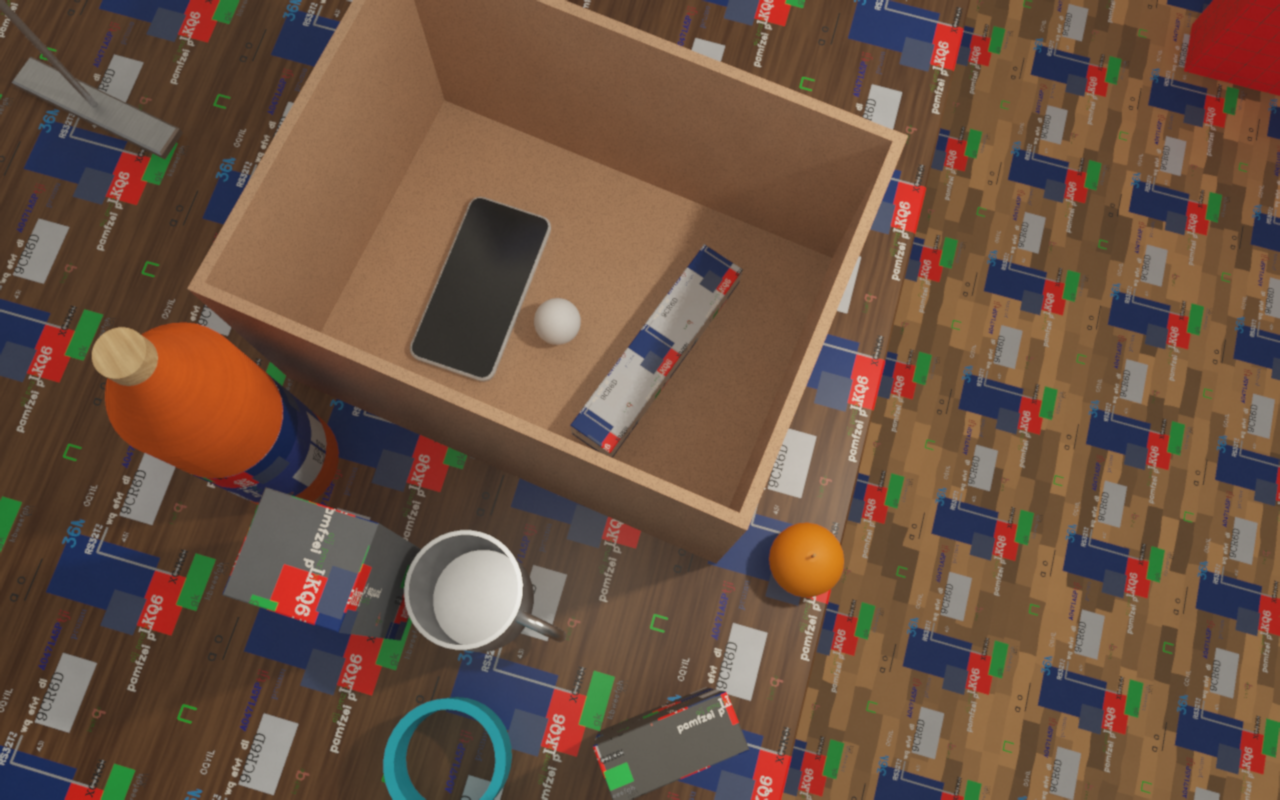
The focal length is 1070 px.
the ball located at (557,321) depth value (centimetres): 89
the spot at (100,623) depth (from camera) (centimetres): 86
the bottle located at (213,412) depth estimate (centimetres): 66
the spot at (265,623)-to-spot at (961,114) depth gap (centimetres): 93
